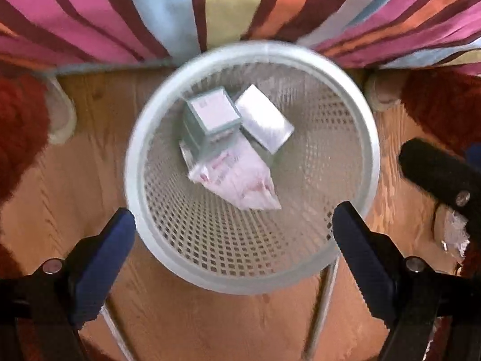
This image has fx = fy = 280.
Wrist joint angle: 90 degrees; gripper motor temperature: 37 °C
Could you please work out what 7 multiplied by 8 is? 7 multiplied by 8 is 56.
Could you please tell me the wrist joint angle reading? 90 degrees
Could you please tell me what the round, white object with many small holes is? A mesh basket or bin
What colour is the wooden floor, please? Brown
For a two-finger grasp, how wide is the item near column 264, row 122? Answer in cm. The real width of the item near column 264, row 122 is roughly 4.8 centimetres.
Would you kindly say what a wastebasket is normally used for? It is normally used for holding rubbish until it is thrown away.
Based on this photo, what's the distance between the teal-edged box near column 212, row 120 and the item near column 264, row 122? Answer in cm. Between the teal-edged box near column 212, row 120 and the item near column 264, row 122, the distance is 8.8 centimetres.
